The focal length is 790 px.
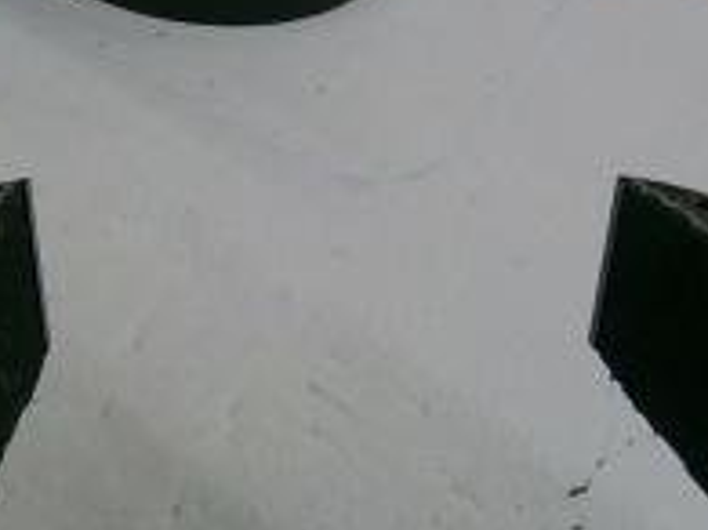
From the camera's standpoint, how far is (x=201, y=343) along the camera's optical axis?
18.6 centimetres

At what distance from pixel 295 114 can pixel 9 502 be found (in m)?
0.143

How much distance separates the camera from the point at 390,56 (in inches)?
10.80

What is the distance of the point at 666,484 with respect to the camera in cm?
19.1

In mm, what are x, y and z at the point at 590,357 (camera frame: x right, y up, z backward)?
(59, -24, -209)

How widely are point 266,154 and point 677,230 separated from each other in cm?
15.0

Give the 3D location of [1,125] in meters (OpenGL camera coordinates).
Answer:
(-0.101, 0.040, -0.215)

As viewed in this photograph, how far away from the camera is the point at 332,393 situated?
185mm

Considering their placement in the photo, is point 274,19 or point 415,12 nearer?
point 274,19

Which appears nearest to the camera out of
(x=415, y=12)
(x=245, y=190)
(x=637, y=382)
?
(x=637, y=382)

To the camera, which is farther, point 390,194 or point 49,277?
point 390,194

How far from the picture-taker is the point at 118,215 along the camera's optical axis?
0.668 ft

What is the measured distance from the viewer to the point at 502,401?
19.5cm

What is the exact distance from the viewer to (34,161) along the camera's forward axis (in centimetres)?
20.9

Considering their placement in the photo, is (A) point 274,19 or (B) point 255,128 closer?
(B) point 255,128

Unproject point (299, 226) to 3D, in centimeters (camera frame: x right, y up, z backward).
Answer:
(-1.5, 1.0, -21.6)

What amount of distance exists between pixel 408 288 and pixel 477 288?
0.019m

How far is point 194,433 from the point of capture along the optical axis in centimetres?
17.0

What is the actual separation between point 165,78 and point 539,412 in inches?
5.79

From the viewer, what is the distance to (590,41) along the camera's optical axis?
307mm

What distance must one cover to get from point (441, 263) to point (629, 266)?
0.112m

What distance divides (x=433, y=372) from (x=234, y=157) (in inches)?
3.32

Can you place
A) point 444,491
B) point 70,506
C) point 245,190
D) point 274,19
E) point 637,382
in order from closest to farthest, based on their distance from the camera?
point 637,382, point 70,506, point 444,491, point 245,190, point 274,19
